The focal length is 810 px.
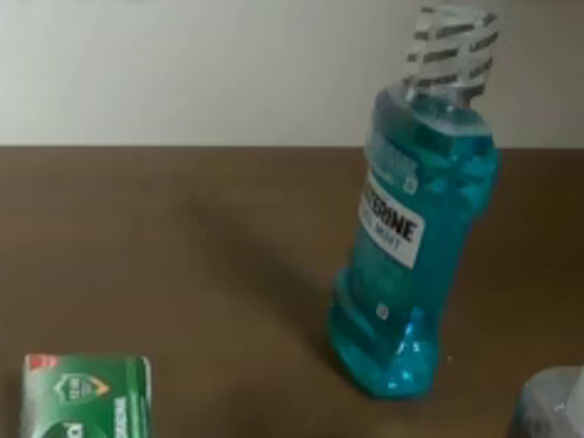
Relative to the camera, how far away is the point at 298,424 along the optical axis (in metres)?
0.370

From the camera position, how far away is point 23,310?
41.0cm

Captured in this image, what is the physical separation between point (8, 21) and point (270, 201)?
0.228 metres

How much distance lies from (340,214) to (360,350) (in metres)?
0.184

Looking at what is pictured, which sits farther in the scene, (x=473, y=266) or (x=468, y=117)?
(x=473, y=266)

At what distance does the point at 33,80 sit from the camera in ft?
1.899

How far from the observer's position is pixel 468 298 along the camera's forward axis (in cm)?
49.7

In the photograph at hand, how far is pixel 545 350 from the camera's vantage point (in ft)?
1.512

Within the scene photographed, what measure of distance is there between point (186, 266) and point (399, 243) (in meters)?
0.150

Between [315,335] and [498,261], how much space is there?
162 mm

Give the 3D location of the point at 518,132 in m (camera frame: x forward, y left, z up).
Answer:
(0.727, -0.181, 0.072)

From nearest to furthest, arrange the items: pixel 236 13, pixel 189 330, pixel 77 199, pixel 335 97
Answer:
pixel 189 330, pixel 77 199, pixel 236 13, pixel 335 97

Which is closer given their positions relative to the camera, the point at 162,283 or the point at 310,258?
the point at 162,283

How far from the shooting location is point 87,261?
1.525 ft

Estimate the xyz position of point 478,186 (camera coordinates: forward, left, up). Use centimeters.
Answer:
(36.0, -7.5, 1.3)

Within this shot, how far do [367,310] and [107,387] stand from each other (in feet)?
0.448

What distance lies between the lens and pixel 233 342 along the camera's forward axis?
41.8 cm

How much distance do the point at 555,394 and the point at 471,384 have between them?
178 mm

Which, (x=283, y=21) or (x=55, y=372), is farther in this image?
(x=283, y=21)

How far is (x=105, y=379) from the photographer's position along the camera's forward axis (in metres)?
0.323

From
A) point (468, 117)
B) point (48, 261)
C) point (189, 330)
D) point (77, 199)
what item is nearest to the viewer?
point (468, 117)

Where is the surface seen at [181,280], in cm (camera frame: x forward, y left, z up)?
(46.2, 6.4, -3.6)

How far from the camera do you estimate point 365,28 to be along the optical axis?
0.639m
